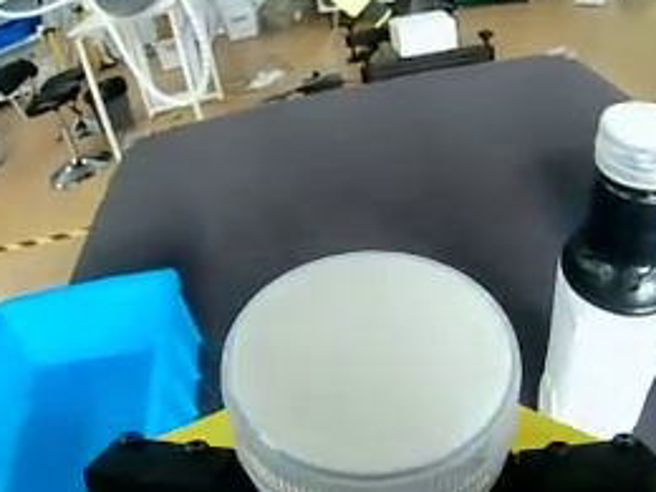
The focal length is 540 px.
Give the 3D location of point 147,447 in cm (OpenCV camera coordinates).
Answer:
(-3.4, 3.7, 9.0)

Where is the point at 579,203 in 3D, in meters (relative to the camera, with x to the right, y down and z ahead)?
(0.229, -0.038, 0.452)

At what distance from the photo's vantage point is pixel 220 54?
362.3cm

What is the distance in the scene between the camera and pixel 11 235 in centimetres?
212.9

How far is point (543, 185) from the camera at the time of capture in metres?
0.483

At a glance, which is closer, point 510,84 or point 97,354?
point 97,354

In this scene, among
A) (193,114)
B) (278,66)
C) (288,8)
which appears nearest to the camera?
(193,114)

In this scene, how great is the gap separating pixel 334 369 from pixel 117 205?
0.586m

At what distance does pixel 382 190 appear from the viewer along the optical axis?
0.528 metres

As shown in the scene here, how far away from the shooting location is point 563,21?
306.5 cm

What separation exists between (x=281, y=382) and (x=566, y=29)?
352.3 cm

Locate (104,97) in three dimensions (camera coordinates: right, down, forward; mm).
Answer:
(-1218, -768, 2614)

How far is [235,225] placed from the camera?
0.522 metres

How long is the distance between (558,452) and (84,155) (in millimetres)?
2860

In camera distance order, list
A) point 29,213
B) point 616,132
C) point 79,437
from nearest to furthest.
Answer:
point 616,132 < point 79,437 < point 29,213

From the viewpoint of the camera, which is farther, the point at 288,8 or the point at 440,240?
the point at 288,8

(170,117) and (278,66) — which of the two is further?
(278,66)

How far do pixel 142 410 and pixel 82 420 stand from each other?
5.2cm

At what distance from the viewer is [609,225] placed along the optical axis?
0.630 ft

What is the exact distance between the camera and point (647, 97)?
212.7cm

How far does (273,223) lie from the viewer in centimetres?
51.4

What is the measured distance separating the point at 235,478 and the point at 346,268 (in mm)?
42

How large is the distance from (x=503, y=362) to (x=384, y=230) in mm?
406
